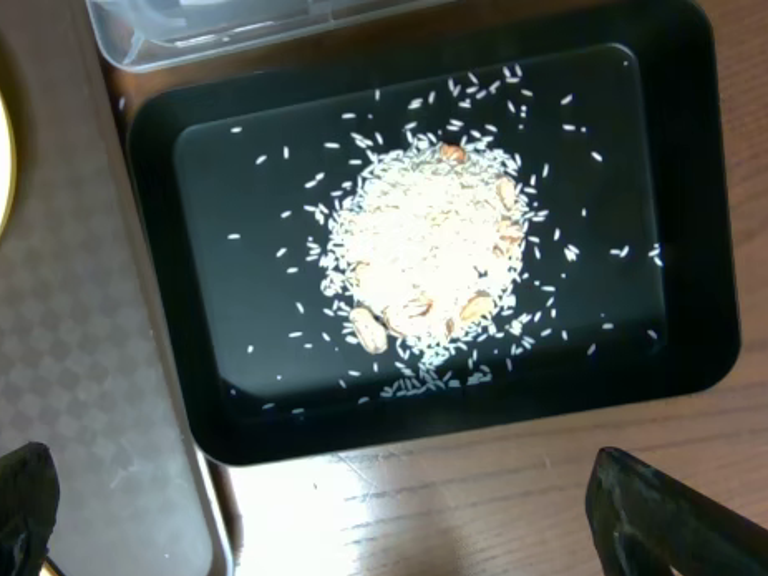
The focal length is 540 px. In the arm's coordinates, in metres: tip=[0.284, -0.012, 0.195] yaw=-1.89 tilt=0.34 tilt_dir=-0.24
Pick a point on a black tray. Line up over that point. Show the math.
Black tray: pixel (624, 55)
Spot straight below the gripper: (327, 327)
Gap right in the picture: about 0.152 m
Gap up in the picture: about 0.144 m
Picture right, in the arm's axes = (cos(yaw), sin(yaw)) = (cos(-1.89), sin(-1.89)) = (-0.314, -0.949)
Picture up, in the arm's axes = (-sin(yaw), cos(yaw)) = (0.949, -0.314)
Move = gap right * picture right + gap up * picture up = 0.152 * (-0.314, -0.949) + 0.144 * (0.949, -0.314) = (0.089, -0.189) m
New position = tip + move = (0.284, -0.012) + (0.089, -0.189) = (0.373, -0.201) m
Length of the move = sqrt(0.089^2 + (-0.189)^2) = 0.209 m
Lined up before the move (within 0.02 m)? 0.209 >= 0.02, so no
